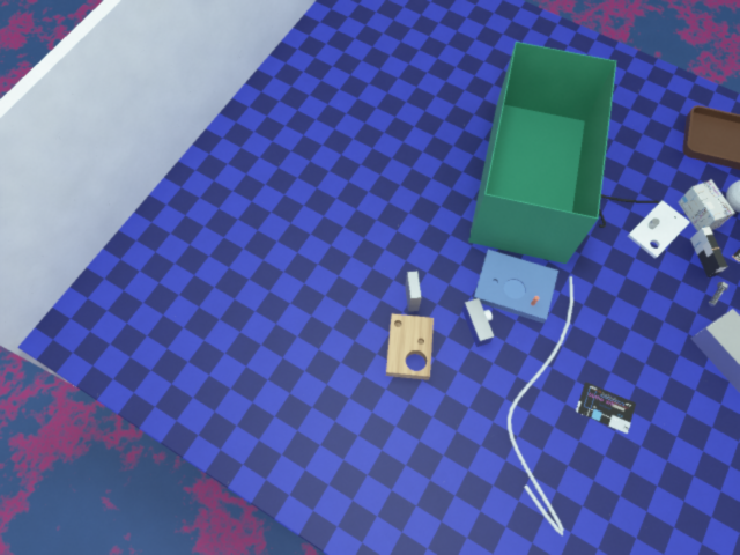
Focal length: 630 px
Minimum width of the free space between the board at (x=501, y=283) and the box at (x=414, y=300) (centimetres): 9.6
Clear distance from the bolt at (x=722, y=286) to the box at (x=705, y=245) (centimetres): 1.4
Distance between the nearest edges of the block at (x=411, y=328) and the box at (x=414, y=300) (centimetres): 1.4
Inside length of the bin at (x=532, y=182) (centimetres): 31.6
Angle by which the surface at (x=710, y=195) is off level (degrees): 0
